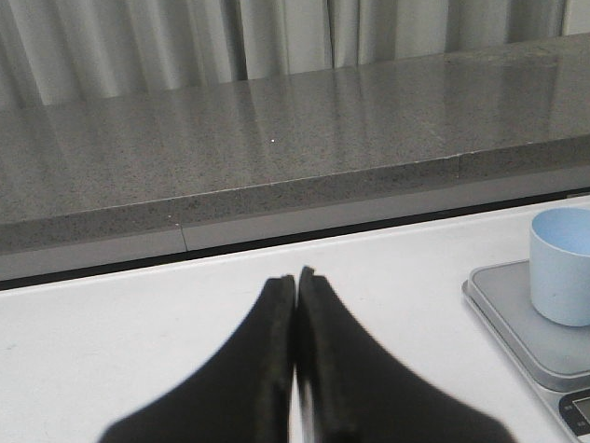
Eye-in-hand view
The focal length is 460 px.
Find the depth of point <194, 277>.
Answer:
0.585 meters, roughly.
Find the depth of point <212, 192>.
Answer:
0.574 meters, roughly.
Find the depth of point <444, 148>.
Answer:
0.611 meters, roughly.
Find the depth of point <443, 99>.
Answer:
0.809 meters, roughly.
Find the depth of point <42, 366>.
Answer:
0.480 meters, roughly.
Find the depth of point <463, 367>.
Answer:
0.423 meters, roughly.
